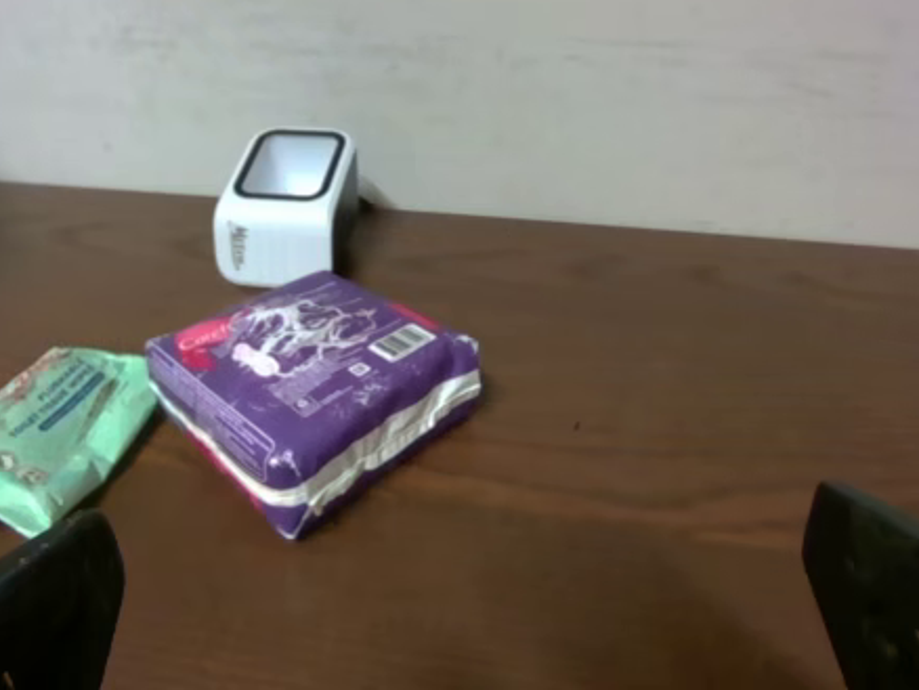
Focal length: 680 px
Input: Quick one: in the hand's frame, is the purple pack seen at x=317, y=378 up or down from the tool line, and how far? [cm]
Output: down 8.6 cm
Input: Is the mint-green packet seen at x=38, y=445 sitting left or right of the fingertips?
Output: left
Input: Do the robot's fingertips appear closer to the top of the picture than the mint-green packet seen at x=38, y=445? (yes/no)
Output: no
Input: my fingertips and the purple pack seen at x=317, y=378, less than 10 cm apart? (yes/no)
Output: no
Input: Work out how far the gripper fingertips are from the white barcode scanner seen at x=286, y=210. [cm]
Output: ~40.3 cm
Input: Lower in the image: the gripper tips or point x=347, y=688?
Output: point x=347, y=688
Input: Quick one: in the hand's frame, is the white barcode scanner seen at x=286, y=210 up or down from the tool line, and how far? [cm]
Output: down 6.1 cm
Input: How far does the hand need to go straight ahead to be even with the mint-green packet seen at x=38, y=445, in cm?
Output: ~18.6 cm
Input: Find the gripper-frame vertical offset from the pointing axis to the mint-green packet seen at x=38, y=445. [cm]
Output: down 11.7 cm
